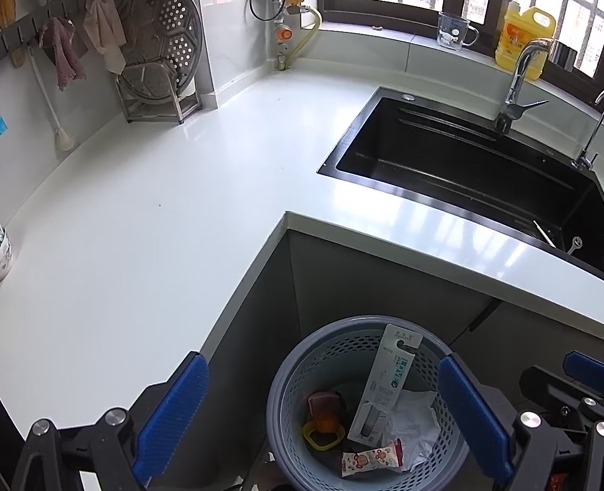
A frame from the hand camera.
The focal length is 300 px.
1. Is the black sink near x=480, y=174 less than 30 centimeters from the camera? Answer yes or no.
No.
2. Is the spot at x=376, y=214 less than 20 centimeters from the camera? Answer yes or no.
No.
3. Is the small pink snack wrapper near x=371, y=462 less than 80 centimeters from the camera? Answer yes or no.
Yes.
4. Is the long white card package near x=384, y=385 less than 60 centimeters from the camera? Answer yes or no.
Yes.
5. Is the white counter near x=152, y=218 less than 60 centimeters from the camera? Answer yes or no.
Yes.
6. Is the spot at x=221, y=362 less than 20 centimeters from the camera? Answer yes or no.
No.
